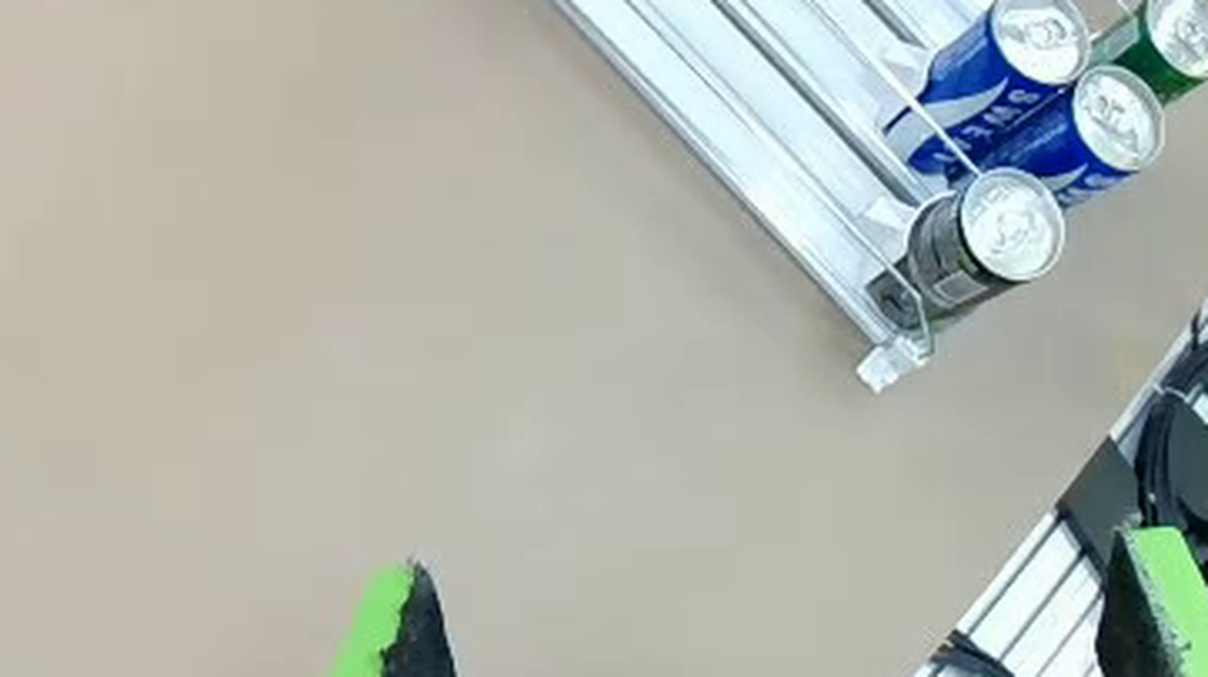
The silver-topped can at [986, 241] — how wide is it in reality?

0.048 m

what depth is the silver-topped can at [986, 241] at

0.521 m

